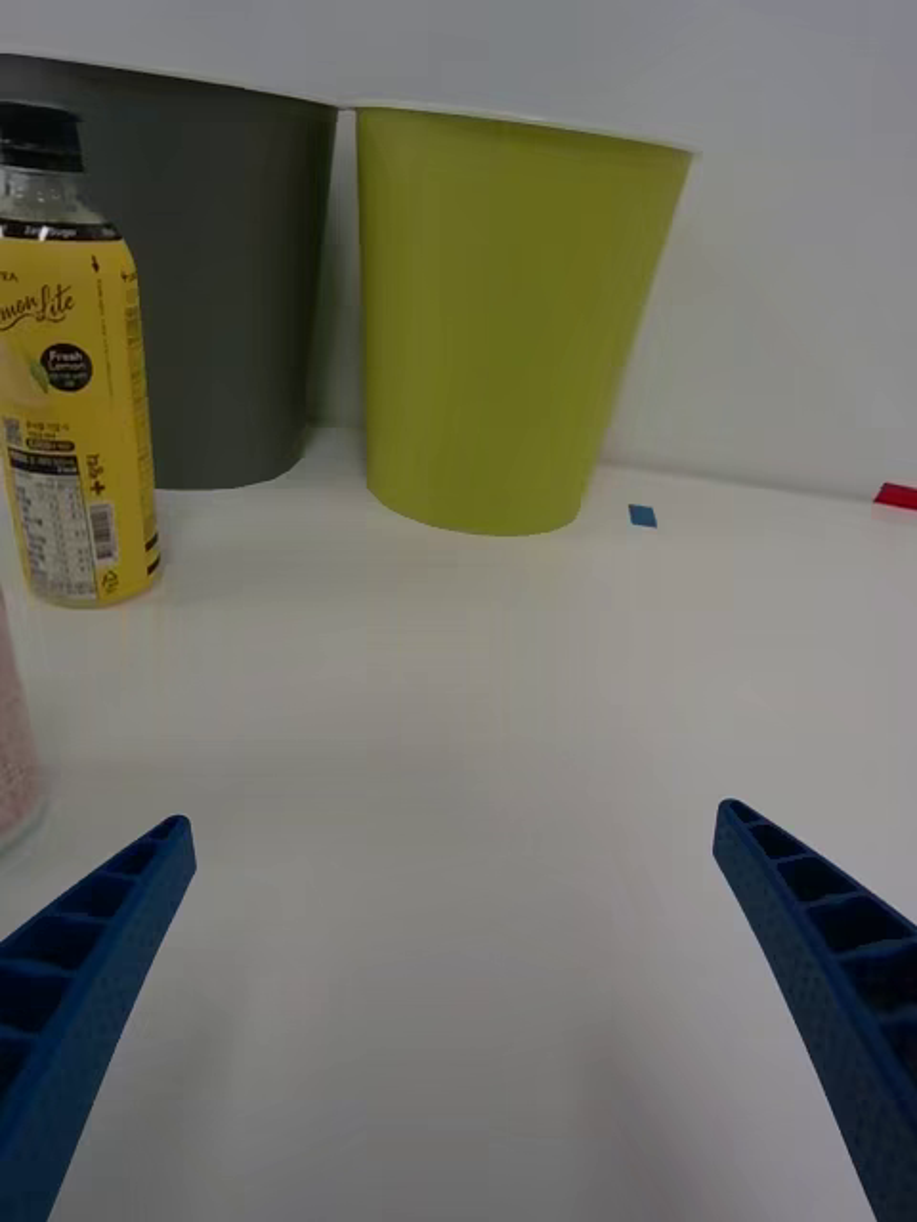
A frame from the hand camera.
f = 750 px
How broad is the light green bin at pixel (501, 308)? I need it in mm. A rough figure will do.
=> 165
Out of the bottle at pixel (75, 422) and the gray bin at pixel (224, 222), which one is the farther away?
=> gray bin
Estimate the camera's range to the light green bin at pixel (501, 308). I need it in mm. A rough figure will do.
=> 408
